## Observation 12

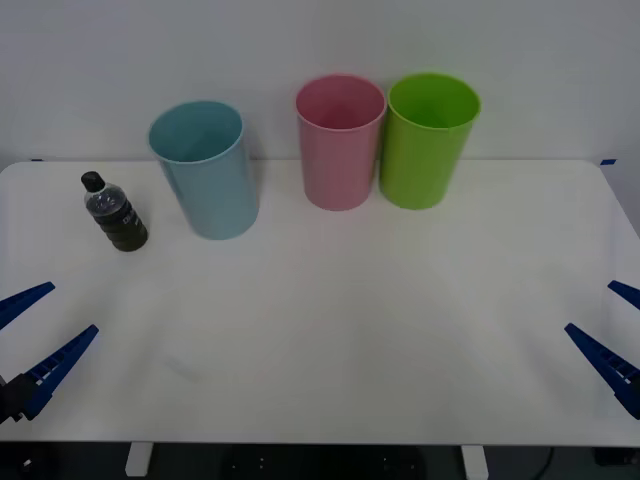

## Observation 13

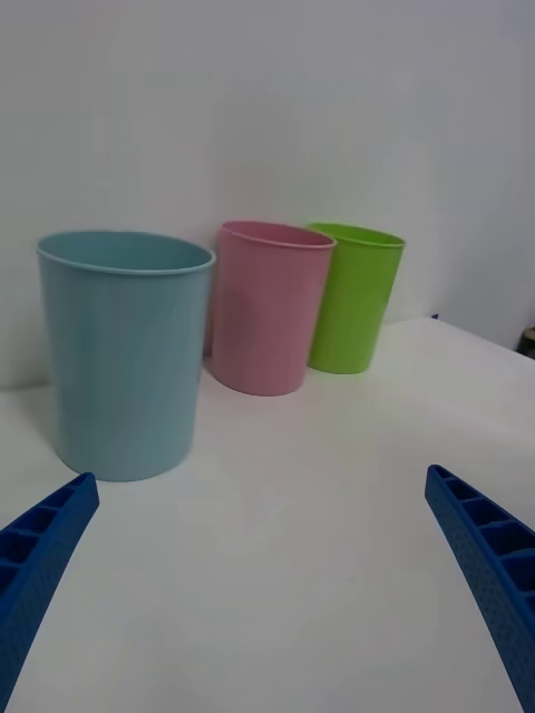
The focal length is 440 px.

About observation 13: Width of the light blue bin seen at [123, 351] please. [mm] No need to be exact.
140 millimetres
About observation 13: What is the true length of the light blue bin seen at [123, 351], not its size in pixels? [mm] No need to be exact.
263 millimetres
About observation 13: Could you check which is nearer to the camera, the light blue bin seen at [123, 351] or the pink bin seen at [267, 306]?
the light blue bin
